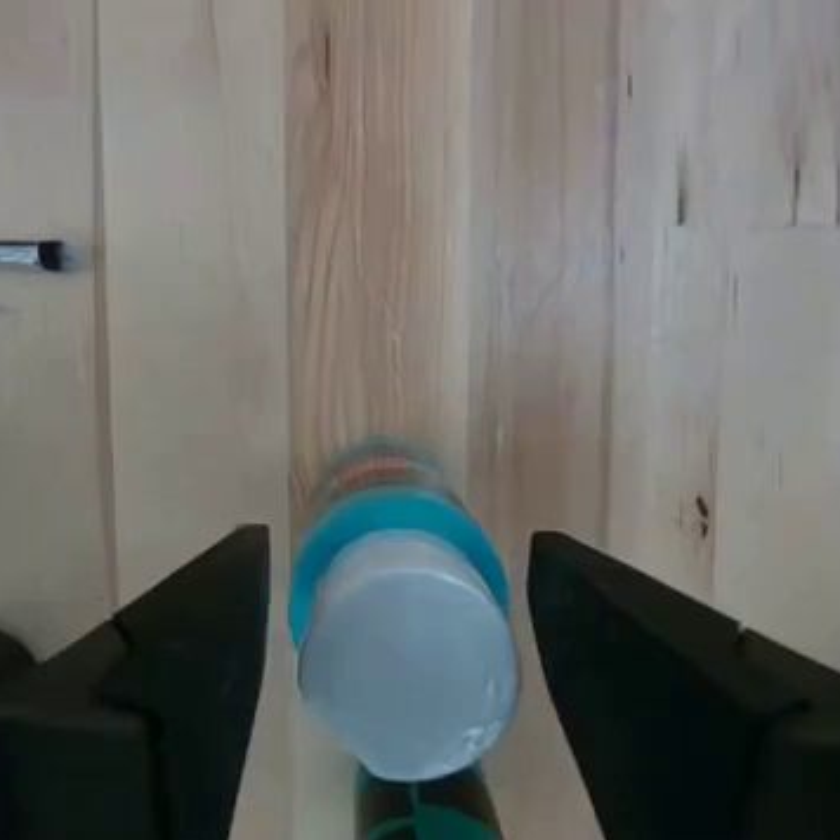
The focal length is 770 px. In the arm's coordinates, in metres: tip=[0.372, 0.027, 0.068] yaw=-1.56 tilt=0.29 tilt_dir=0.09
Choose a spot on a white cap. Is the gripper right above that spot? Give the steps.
White cap: pixel (399, 633)
Where the gripper would land: (404, 558)
Gap right in the image ≈ -0.002 m
Gap up in the image ≈ -0.005 m
Image right, in the arm's axes = (cos(yaw), sin(yaw)) = (cos(-1.56), sin(-1.56)) = (0.011, -1.000)
Image up, in the arm's axes = (-sin(yaw), cos(yaw)) = (1.000, 0.011)
Move = gap right · image right + gap up · image up = -0.002 · (0.011, -1.000) + (-0.005) · (1.000, 0.011) = (-0.005, 0.002) m
New position = tip + move = (0.372, 0.027) + (-0.005, 0.002) = (0.367, 0.029) m
Length of the move = √((-0.005)² + 0.002²) = 0.005 m
Lined up (within 0.02 m)? 0.005 < 0.02, so yes
